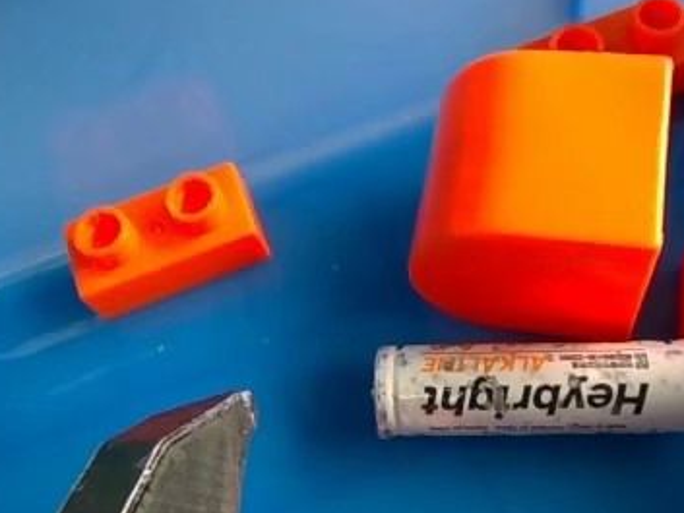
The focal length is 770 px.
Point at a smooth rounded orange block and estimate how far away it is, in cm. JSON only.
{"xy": [541, 217], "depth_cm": 9.7}
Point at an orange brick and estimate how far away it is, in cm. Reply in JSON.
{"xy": [161, 242], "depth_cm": 12.7}
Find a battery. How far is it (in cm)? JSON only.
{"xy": [541, 388], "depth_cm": 11.0}
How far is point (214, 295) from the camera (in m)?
0.132
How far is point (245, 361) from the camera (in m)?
0.128
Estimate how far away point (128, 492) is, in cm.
6.8
